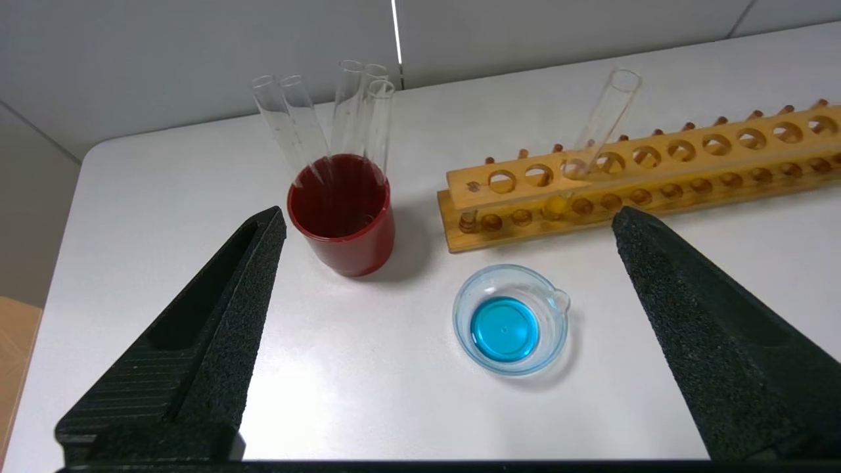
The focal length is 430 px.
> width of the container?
9.8cm.
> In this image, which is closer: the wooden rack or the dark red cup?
The wooden rack.
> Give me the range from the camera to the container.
37.2cm.
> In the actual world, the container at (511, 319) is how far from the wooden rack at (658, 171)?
16.9cm.
